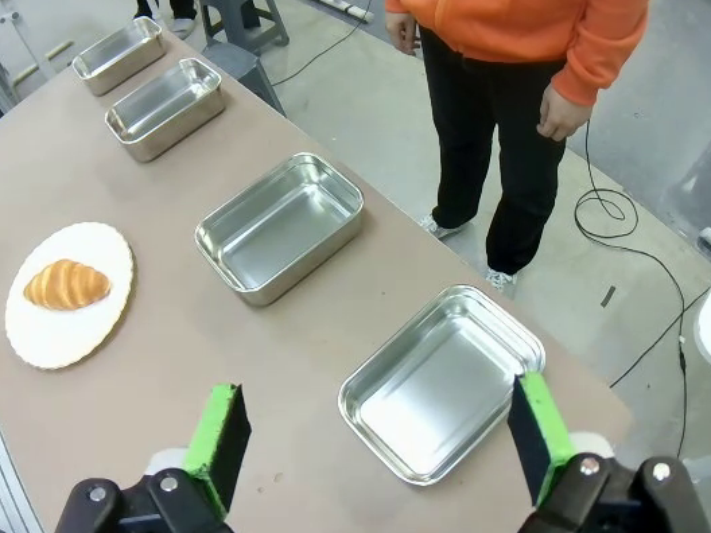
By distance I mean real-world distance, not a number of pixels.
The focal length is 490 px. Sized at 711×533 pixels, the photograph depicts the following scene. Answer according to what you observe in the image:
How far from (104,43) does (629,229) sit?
166.4 cm

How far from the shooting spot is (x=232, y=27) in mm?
1945

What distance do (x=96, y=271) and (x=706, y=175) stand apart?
206.4 centimetres

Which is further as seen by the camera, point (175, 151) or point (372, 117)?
point (372, 117)

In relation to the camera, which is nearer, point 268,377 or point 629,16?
point 268,377

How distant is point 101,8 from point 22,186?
9.254 feet

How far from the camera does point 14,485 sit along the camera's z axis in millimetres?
602

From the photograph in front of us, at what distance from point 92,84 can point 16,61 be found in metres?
2.71

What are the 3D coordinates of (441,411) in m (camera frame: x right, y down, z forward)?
(0.085, 0.145, 0.468)

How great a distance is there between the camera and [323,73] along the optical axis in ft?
6.99

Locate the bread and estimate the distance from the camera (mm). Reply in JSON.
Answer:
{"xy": [66, 286], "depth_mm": 551}

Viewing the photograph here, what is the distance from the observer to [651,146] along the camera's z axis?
5.552ft

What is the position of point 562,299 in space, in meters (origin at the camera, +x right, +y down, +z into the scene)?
(0.645, 0.105, 1.426)

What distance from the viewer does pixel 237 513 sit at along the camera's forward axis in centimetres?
43.5

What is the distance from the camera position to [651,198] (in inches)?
61.78

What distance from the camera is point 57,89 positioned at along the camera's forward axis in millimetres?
854

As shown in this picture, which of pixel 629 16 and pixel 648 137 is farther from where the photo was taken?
pixel 648 137

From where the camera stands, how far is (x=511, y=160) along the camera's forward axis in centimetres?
102.3
